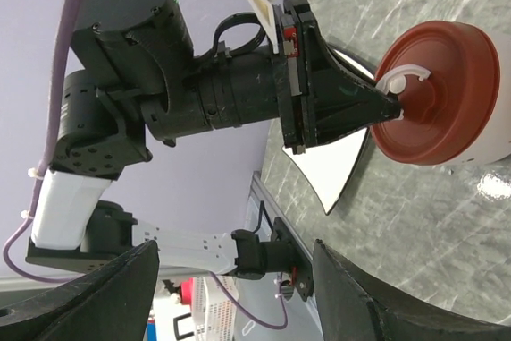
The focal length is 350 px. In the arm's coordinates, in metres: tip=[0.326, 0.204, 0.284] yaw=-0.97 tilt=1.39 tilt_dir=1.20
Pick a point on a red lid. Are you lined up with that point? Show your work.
Red lid: at (448, 107)
Going straight down, the gripper lands: right of the image
Offset right in the image: about -0.054 m
Offset up in the image: about 0.099 m
Image right, in the arm's axes = (cos(yaw), sin(yaw)) = (cos(-0.97), sin(-0.97)) = (0.565, -0.825)
Image up, in the arm's axes = (-sin(yaw), cos(yaw)) = (0.825, 0.565)
Move = offset right * image right + offset up * image up = -0.054 * (0.565, -0.825) + 0.099 * (0.825, 0.565) = (0.051, 0.100) m
Goal = tip + move = (0.326, 0.204) + (0.051, 0.100) = (0.377, 0.304) m
Length of the move = sqrt(0.051^2 + 0.100^2) = 0.112 m
Lined up (within 0.02 m)? 0.112 >= 0.02, so no
